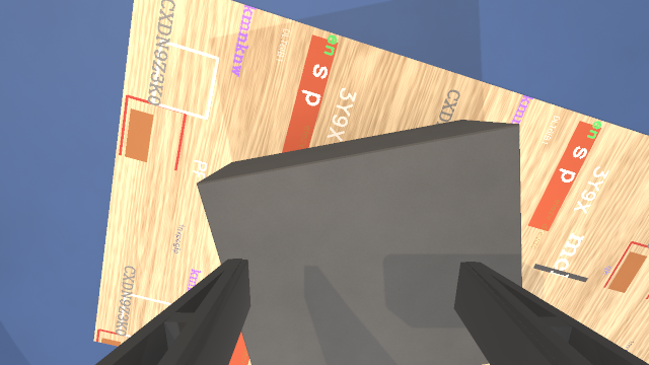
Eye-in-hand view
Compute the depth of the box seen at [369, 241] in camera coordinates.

The camera sees the box seen at [369, 241] at a depth of 14.5 cm.

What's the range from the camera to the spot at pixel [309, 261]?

The spot at pixel [309, 261] lies at roughly 14.7 cm from the camera.

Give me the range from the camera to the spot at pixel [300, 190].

The spot at pixel [300, 190] sits 13.8 cm from the camera.

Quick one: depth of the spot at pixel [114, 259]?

The depth of the spot at pixel [114, 259] is 20.9 cm.

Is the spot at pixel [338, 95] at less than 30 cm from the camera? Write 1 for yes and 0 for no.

1

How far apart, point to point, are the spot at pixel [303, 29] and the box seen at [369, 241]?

The actual distance between the spot at pixel [303, 29] and the box seen at [369, 241] is close to 12.9 cm.

